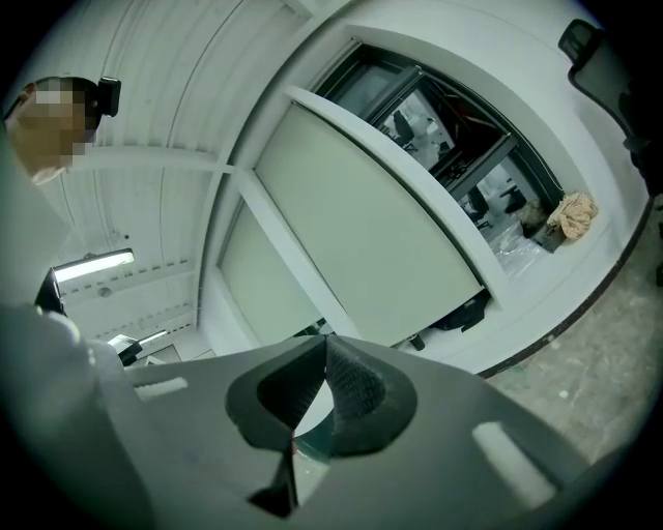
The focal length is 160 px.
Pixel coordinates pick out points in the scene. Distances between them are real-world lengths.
From the spot at pixel <295, 307> to the spot at pixel <194, 289> it is 248 centimeters.
The spot at pixel <456, 150> appears at a camera distance of 102 centimeters.
Between the spot at pixel <194, 289> and the spot at pixel <308, 245>, the one that lies farther from the camera is the spot at pixel <194, 289>.
